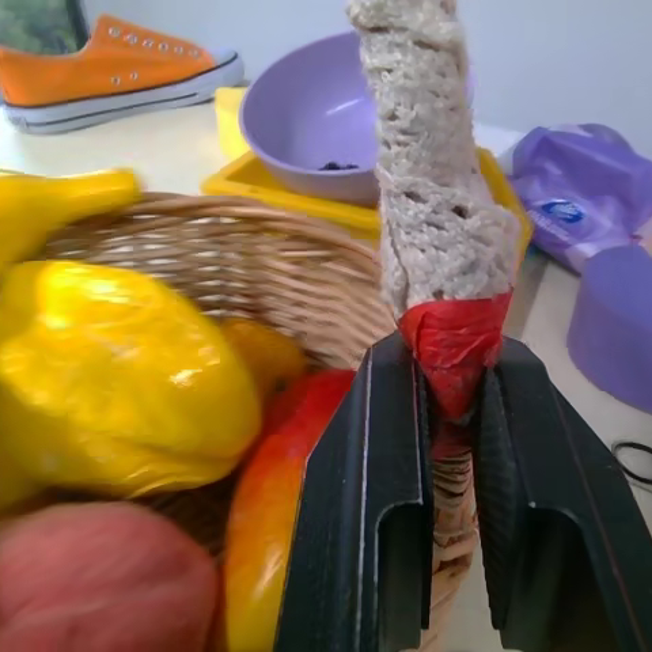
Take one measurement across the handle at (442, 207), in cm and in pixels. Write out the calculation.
Physical size ≈ 1.7 cm
Opposite edges: (381, 215), (494, 201)
Size in pixels = sqrt((494 - 381)^2 + (215 - 201)^2) = 114 px
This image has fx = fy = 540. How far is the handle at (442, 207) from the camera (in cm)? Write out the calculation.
Distance from the camera = focal length * physical size / size in pixels = 540 * 1.7 / 114 = 8.1 cm
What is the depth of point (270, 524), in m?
0.16
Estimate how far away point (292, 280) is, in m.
0.23
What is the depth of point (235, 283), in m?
0.24
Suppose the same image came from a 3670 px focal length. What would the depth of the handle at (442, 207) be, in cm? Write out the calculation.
Distance from the camera = focal length * physical size / size in pixels = 3670 * 1.7 / 114 = 54.7 cm
